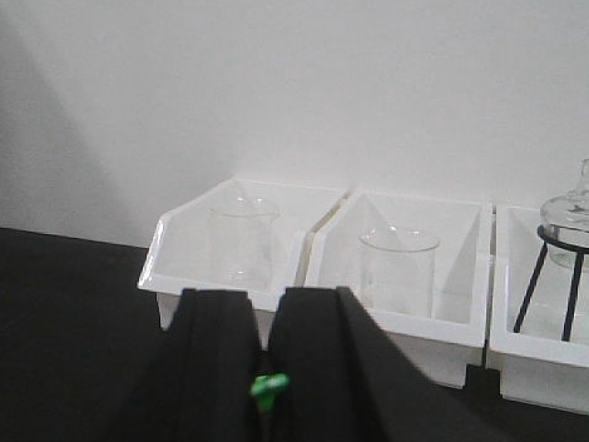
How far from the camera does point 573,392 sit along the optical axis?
514 millimetres

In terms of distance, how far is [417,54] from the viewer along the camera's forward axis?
683mm

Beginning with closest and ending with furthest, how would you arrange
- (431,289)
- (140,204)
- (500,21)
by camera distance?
(431,289)
(500,21)
(140,204)

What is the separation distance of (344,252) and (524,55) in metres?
0.29

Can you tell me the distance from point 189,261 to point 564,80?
0.43m

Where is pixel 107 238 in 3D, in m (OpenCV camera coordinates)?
(-0.268, 0.025, 0.878)

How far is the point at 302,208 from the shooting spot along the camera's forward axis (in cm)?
74.9

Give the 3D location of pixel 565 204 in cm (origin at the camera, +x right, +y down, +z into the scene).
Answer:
(23.3, -1.5, 54.7)

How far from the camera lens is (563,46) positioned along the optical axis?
2.101ft

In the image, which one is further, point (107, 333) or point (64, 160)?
point (64, 160)

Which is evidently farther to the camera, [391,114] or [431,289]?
[391,114]

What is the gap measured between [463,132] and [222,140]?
294 mm

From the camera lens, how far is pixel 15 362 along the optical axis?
1.850 feet

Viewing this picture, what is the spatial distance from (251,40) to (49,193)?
384mm

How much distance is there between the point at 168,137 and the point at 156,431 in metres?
0.75

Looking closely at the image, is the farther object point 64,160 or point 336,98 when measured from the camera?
point 64,160

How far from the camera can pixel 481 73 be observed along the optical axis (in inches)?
26.36

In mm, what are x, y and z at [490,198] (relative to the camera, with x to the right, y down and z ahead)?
(218, -26, 705)

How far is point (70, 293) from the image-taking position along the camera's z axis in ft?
2.33

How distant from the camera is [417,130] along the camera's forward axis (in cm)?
70.6

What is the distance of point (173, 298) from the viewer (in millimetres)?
608

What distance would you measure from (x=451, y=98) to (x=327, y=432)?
2.138 ft

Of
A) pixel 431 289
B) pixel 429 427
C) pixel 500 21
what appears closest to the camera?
pixel 429 427
